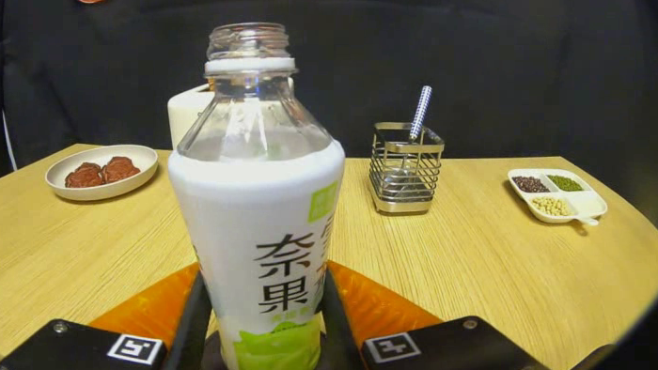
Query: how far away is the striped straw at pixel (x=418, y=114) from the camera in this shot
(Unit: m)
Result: 0.375 meters
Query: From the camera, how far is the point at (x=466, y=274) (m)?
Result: 0.250 meters
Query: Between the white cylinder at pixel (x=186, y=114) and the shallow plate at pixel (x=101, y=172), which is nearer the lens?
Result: the white cylinder
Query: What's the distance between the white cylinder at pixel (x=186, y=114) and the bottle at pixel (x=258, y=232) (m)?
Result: 0.220 meters
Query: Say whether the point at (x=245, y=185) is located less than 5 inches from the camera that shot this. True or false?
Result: true
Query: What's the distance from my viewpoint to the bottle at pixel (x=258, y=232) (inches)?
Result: 3.4 inches
